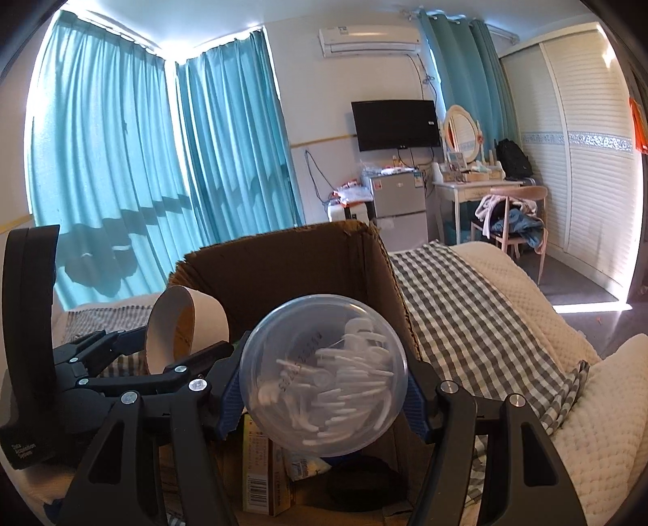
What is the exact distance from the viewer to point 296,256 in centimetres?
27.1

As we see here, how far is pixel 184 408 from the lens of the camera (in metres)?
0.061

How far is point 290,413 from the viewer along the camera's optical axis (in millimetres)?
85

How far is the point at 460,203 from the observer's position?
1.650m

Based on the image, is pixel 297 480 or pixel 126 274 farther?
pixel 126 274

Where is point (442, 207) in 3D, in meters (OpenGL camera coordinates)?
(1.023, 0.550, -1.917)

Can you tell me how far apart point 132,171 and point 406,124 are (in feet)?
6.755

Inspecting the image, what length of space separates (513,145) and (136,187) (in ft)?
10.210

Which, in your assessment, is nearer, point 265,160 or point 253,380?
point 253,380

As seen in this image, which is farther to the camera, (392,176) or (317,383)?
(392,176)

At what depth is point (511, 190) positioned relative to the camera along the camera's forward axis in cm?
112.6

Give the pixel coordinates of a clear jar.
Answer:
(322, 382)

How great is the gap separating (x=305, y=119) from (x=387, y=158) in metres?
0.749

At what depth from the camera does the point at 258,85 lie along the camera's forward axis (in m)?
1.688

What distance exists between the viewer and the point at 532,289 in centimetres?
33.7

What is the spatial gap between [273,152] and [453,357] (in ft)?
6.913

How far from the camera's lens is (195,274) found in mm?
269

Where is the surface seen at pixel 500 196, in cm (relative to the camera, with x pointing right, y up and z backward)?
(109.8, 46.9, -121.4)
